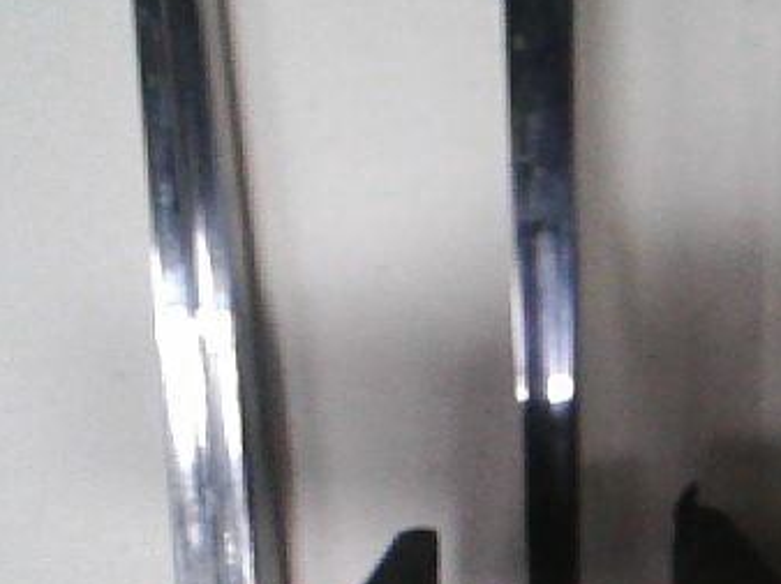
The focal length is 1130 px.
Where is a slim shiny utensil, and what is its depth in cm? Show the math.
Pixel: (229, 550)
Opposite edges: (151, 260), (248, 252)
Span in pixels = √((248 - 151)² + (260 - 252)²) = 97 px
True span ≈ 1.2 cm
Depth = focal length × true span / span in pixels = 1130 × 1.2 / 97 = 14.0 cm
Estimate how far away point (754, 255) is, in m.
0.115
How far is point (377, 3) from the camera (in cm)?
11.9
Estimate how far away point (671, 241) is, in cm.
11.6
